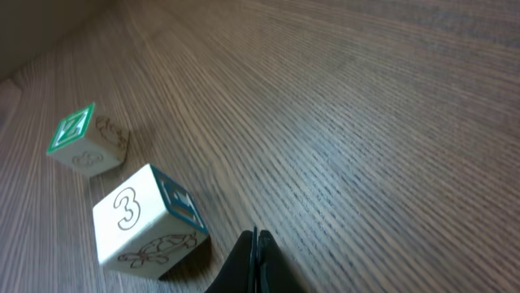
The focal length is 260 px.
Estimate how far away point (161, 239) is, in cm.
9.8
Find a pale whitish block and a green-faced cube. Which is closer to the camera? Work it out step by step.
Pale whitish block: pixel (150, 228), depth ≈ 9.2 cm
Green-faced cube: pixel (89, 142), depth ≈ 15.2 cm
Compare the depths: 9.2 < 15.2
Closer: pale whitish block
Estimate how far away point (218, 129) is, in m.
0.152
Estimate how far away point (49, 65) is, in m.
0.379
